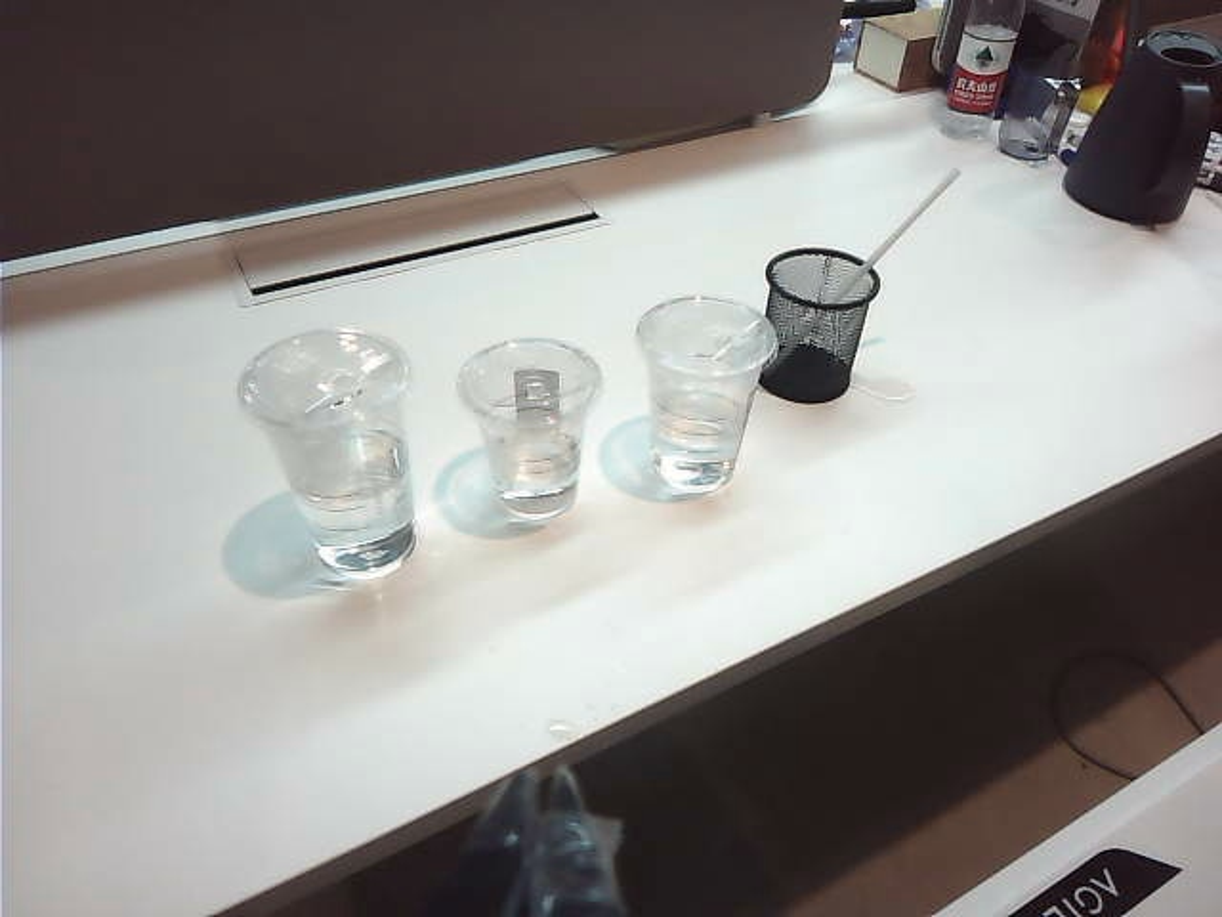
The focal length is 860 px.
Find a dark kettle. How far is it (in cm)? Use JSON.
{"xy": [1140, 125], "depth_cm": 94.6}
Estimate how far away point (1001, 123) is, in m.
1.158
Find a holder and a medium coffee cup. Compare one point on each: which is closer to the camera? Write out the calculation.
Holder: at (820, 327), depth ~ 68.8 cm
Medium coffee cup: at (701, 392), depth ~ 58.7 cm
Comparison: 58.7 < 68.8
Closer to the camera: medium coffee cup
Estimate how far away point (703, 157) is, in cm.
110.4
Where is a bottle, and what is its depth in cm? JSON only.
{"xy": [978, 60], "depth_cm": 109.8}
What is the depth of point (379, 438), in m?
0.513
